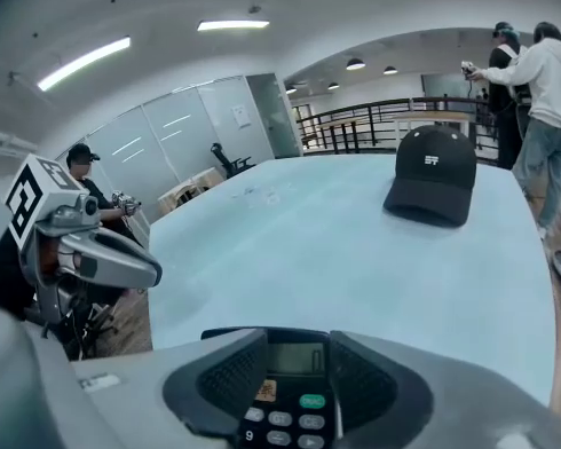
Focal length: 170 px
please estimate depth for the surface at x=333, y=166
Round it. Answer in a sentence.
I'd estimate 56 cm.
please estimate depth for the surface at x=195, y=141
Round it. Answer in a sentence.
I'd estimate 302 cm.
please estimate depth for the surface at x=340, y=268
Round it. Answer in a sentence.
I'd estimate 20 cm.
